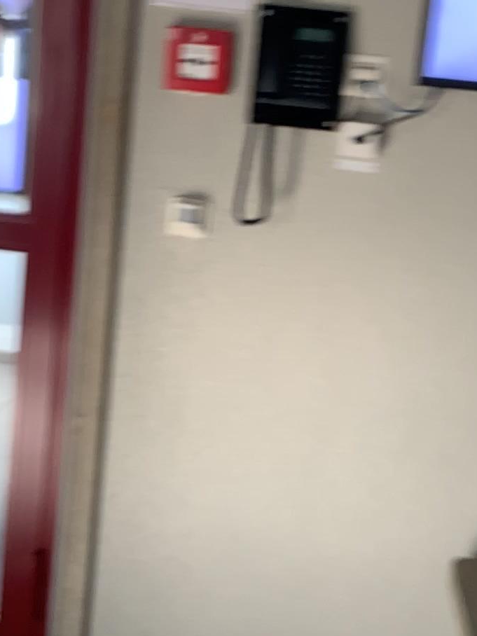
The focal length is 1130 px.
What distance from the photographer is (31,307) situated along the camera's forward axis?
8.62ft

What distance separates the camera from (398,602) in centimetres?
263

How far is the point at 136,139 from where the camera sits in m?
2.47

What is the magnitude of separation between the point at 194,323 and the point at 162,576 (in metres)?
0.61

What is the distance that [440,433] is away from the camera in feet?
8.33

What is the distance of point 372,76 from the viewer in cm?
240

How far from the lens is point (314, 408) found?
2.56m

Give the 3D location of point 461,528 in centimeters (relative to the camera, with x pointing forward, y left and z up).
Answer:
(257, -51, -48)

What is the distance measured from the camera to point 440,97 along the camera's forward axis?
2397 mm

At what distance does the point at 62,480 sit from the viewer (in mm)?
2627

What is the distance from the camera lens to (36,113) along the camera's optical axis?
2.57 m

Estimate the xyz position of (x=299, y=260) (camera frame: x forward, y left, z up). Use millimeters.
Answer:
(2495, -134, 127)

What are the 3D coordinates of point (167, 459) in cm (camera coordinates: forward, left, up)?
(261, 16, -33)
